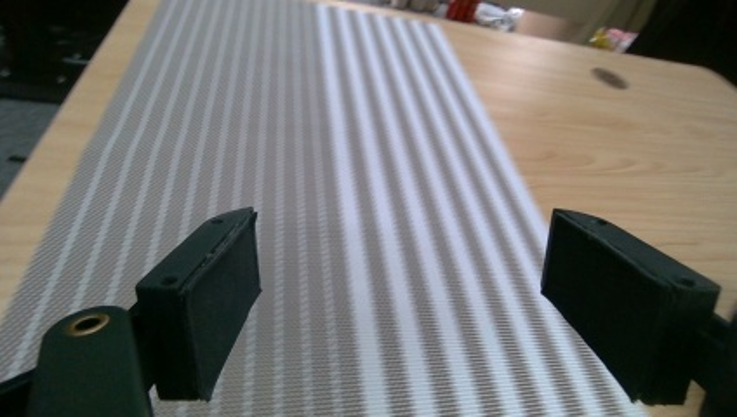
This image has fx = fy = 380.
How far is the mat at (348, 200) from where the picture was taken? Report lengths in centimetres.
24.4 cm
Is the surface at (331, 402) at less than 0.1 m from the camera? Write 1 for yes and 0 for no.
0
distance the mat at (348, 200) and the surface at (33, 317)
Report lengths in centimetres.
16.4 cm
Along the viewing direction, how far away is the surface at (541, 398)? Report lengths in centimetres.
18.9 cm
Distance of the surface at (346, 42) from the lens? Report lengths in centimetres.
38.0 cm
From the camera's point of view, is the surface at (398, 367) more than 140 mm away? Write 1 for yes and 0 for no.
1
